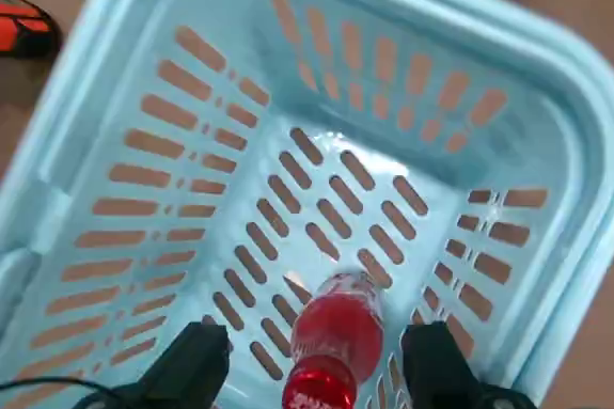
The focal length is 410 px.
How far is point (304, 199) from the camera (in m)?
0.341
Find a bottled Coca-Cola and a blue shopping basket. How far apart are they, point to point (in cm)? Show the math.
Bottled Coca-Cola: pixel (334, 337), depth ≈ 19.3 cm
Blue shopping basket: pixel (534, 122), depth ≈ 18.2 cm
Difference across the image ≈ 13.3 cm
Depth difference = 19.3 - 18.2 = 1.1 cm
Straight-line distance = √(difference across the image² + depth difference²) = √(13.3² + 1.1²) = 13.3 cm
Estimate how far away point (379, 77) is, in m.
0.235
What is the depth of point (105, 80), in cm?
17.8
